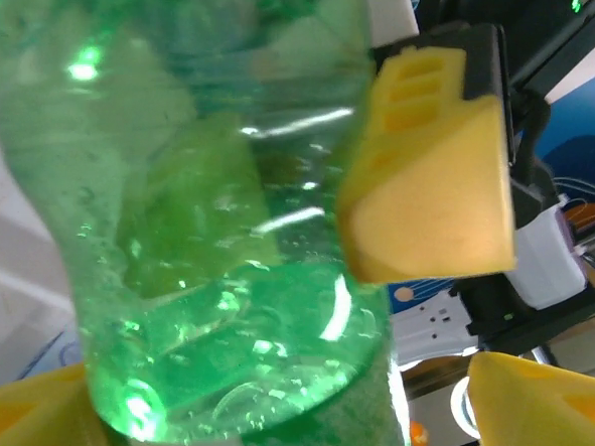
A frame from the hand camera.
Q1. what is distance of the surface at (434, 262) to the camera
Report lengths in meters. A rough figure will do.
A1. 0.06

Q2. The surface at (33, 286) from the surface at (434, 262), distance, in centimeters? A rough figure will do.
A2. 45

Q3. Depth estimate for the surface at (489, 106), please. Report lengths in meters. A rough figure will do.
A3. 0.06

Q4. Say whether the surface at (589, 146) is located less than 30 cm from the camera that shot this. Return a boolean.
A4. false

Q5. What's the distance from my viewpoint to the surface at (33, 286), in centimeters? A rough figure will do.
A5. 40

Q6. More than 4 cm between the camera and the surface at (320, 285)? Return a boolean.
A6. true

